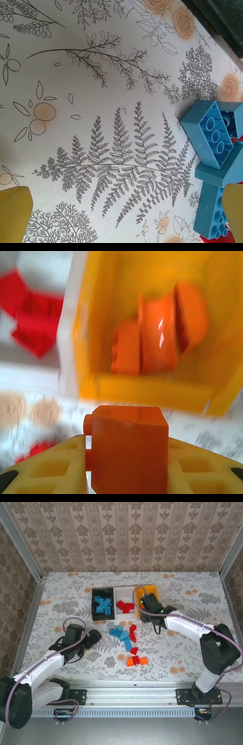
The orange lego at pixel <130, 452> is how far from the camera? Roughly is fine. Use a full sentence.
From where the picture was taken, the orange lego at pixel <130, 452> is about 7 cm away.

